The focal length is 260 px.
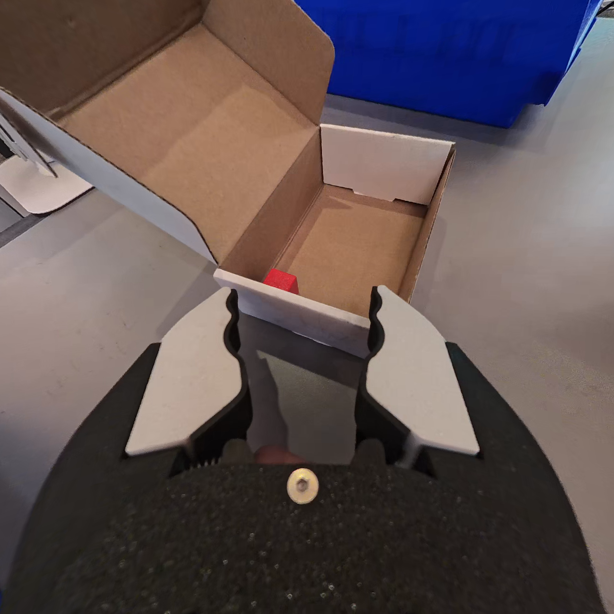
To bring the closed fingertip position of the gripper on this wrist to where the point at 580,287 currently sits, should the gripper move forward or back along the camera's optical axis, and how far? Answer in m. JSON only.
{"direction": "forward", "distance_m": 0.034}

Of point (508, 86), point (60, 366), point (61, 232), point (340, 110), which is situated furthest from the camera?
point (340, 110)

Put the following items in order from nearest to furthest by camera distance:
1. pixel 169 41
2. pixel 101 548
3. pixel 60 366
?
pixel 101 548
pixel 169 41
pixel 60 366

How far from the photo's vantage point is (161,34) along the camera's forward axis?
15.5cm

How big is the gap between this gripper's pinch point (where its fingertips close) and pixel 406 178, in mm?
141

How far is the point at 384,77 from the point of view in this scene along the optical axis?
294 mm

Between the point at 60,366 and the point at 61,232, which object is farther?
the point at 61,232

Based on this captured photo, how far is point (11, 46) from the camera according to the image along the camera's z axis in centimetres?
10.6

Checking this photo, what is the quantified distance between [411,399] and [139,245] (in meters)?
0.269

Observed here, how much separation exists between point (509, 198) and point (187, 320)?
0.273 meters

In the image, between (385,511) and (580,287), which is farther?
(580,287)

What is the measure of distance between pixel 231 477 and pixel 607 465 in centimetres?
19.0

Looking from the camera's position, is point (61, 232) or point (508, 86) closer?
point (508, 86)

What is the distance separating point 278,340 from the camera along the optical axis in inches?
7.19

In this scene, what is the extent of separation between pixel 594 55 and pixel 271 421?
56.7 centimetres

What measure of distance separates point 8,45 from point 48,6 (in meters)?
0.025

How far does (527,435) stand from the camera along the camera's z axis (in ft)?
0.201

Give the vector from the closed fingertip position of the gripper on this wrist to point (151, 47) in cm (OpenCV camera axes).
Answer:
(-9.2, -14.5, 1.1)

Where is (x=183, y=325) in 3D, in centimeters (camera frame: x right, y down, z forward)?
(-4.6, 0.7, 9.7)

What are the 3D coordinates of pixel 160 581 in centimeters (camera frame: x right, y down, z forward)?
(-2.2, 4.1, 3.8)

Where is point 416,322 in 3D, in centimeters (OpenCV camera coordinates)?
(4.2, 0.6, 9.9)

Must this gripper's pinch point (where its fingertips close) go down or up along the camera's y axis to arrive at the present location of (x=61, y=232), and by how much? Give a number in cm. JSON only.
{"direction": "up", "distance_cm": 6.6}

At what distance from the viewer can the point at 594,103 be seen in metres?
0.276

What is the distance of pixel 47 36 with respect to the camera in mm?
113

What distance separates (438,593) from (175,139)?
0.209 m

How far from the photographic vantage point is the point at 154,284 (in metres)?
0.219

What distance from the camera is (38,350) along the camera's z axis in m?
0.199
